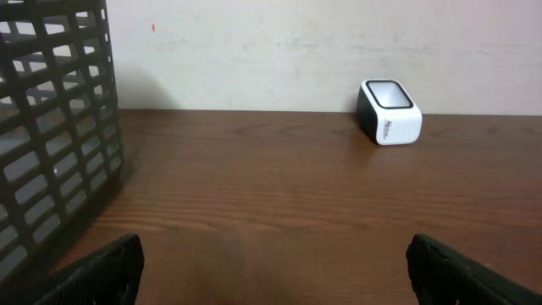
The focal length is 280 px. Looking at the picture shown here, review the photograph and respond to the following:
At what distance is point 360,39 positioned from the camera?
0.531m

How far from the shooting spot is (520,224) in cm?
34.0

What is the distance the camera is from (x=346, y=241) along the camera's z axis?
0.306 metres

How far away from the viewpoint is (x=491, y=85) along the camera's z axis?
60.1 centimetres

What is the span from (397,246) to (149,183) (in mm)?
320

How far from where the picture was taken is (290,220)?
328 mm

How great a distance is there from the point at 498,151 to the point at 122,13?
0.722 meters

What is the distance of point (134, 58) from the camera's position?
52.3 centimetres

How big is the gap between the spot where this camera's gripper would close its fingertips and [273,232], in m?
0.222

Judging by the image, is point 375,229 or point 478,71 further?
point 478,71

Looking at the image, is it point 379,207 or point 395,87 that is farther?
point 395,87

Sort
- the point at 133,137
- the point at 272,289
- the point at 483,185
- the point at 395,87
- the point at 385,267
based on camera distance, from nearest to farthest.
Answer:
the point at 272,289 < the point at 385,267 < the point at 483,185 < the point at 133,137 < the point at 395,87

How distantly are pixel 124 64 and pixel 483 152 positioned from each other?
69.0 centimetres

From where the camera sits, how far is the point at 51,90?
23.1 centimetres

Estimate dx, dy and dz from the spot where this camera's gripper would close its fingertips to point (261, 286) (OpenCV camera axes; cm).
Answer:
(-1.0, 9.1, 15.9)

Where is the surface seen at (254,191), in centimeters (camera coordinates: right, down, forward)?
(-2.4, 5.1, 37.1)

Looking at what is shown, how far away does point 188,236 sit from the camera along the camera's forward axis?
29.9cm

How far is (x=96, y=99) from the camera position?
0.291m

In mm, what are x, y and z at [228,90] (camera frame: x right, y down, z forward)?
(-92, -129, 568)

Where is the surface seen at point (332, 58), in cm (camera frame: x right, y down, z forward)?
(11.9, -18.7, 54.7)

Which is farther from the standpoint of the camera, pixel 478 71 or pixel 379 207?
pixel 478 71

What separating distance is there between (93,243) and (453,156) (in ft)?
1.791

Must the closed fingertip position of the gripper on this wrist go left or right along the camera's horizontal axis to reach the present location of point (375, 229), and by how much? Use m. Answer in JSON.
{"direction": "right", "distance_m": 0.122}

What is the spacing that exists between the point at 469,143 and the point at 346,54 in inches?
11.42

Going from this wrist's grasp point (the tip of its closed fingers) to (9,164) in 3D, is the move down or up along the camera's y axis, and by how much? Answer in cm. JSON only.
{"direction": "up", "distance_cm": 2.4}

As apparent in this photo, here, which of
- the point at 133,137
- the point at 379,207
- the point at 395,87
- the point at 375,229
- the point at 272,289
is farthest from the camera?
the point at 395,87

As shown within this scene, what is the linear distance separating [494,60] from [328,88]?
0.353 meters
